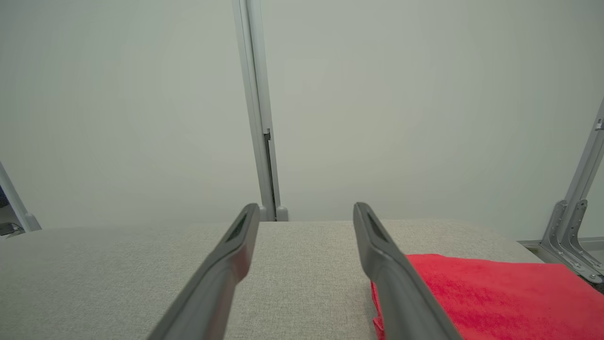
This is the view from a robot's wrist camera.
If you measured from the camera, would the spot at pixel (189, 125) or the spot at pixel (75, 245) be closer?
The spot at pixel (75, 245)
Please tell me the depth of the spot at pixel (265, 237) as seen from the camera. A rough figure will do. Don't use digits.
Four hundred seven millimetres
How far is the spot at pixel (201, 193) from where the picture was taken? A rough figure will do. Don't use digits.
Eight hundred five millimetres
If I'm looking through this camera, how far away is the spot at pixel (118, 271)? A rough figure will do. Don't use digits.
Three hundred thirty-six millimetres
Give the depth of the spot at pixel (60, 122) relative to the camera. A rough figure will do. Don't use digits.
Seven hundred forty-two millimetres
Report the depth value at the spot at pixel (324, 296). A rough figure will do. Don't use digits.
Two hundred seventy-six millimetres
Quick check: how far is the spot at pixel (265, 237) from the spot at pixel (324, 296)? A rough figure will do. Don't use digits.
One hundred sixty-five millimetres
